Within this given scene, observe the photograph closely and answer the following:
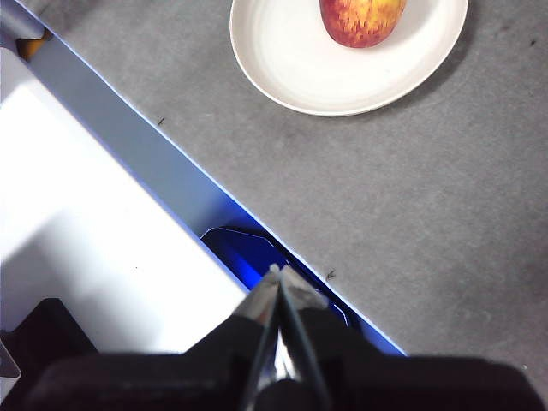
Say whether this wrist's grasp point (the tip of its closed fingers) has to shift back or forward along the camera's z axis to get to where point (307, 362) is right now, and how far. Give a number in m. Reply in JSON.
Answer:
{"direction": "back", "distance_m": 0.050}

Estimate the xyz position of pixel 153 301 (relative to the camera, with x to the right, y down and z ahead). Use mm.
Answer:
(-113, 87, 345)

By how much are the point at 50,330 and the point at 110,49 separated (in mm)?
289

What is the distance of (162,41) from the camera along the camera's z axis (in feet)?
1.308

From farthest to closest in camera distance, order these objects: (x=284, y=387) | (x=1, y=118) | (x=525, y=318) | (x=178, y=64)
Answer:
(x=1, y=118), (x=178, y=64), (x=525, y=318), (x=284, y=387)

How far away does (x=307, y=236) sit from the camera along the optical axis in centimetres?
32.3

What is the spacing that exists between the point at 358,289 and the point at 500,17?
10.05 inches

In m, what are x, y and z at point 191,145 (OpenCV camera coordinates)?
(-0.085, -0.056, 0.365)

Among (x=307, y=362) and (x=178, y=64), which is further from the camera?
(x=178, y=64)

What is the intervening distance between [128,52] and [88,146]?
4.21 inches

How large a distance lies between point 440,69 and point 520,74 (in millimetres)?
60

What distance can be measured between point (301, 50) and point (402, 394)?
0.347 m

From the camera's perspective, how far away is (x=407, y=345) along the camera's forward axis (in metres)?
0.289

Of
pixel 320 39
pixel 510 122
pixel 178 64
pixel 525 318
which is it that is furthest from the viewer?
pixel 178 64

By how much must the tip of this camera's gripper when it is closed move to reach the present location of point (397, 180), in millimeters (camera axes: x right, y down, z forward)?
(95, -46, 182)

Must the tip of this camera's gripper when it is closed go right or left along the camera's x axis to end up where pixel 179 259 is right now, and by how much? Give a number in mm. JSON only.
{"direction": "left", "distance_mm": 91}

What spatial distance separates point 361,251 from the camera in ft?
1.018

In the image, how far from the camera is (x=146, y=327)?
0.343m

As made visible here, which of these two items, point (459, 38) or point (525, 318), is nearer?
point (525, 318)

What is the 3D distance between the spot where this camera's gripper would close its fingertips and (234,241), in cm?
89.8

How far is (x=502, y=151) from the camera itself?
0.300 meters

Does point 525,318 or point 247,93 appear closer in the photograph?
point 525,318

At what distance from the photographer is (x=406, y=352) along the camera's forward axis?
0.288 metres

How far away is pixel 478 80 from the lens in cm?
31.6

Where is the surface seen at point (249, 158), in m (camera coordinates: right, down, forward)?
(-0.028, -0.041, 0.350)

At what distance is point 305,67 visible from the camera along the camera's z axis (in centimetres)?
35.3

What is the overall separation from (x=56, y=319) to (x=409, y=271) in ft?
1.046
